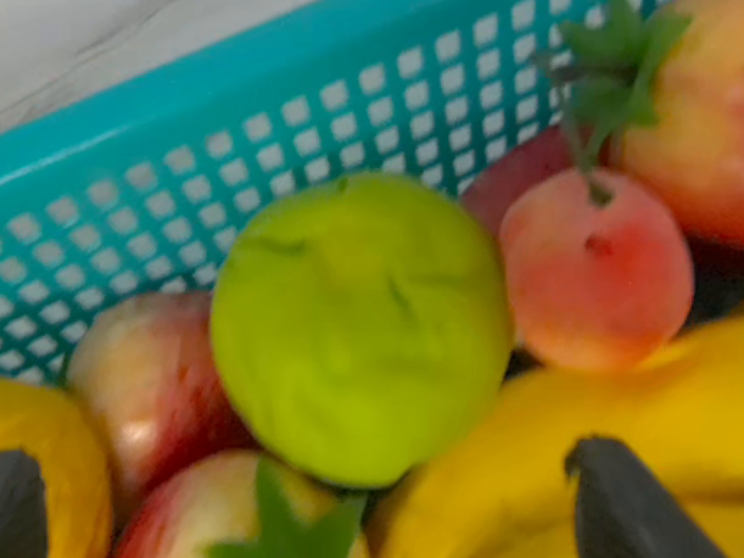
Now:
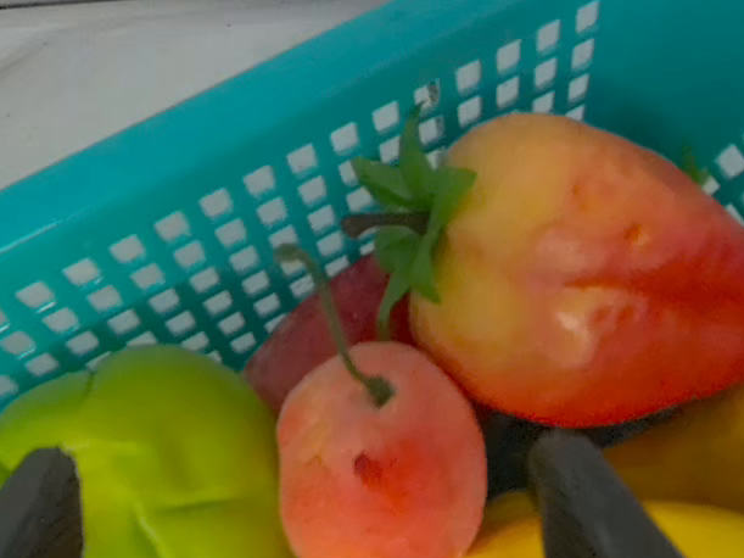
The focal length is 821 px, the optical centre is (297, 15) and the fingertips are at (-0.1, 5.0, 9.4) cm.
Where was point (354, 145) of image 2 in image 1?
[566, 7]
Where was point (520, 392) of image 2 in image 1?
[723, 209]
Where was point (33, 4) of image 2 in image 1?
out of view
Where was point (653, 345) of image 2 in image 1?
out of view
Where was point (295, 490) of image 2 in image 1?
[525, 271]
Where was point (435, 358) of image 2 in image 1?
[643, 181]
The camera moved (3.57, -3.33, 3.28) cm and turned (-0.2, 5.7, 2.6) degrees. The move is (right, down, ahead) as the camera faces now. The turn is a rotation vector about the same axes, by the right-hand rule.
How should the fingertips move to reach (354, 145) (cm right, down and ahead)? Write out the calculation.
Same point in image 1: (566, 7)
Lens distortion: small
Corrected for the turn = (566, 7) rotated by (0.2, -5.7, -2.6) degrees = (477, -6)
Disparity in y = -6 - 145 = -151 px
Pixels from centre = -6 - 15 = -21 px
Depth = (focal length * move down - pixels from centre * move ahead) / disparity = (821 * (-3.33) - (-21) * 3.28) / (-151) = (-2733.93 - (-68.88)) / (-151) = -2665.05 / (-151) = 17.6 cm
Right of the camera: about 1.2 cm
Down from the camera: about 2.6 cm
Offset = (right, down, depth) - fingertips = (1.2, 2.6, 17.6) - (-0.1, 5.0, 9.4) = (1.3, -2.4, 8.2) cm
Would closing now pinch that exact spot? no
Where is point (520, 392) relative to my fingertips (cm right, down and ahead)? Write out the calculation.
Same point in image 1: (723, 209)
Lens distortion: small
Corrected for the turn = (723, 209) rotated by (0.2, -5.7, -2.6) degrees = (632, 180)
Disparity in y = 180 - 392 = -212 px
Pixels from centre = 180 - 15 = 165 px
Depth = (focal length * move down - pixels from centre * move ahead) / disparity = (821 * (-3.33) - 165 * 3.28) / (-212) = (-2733.93 - 541.2) / (-212) = -3275.13 / (-212) = 15.4 cm
Right of the camera: about 4.2 cm
Down from the camera: about 6.6 cm
Offset = (right, down, depth) - fingertips = (4.2, 6.6, 15.4) - (-0.1, 5.0, 9.4) = (4.3, 1.6, 6.0) cm
Would closing now pinch that exact spot? no
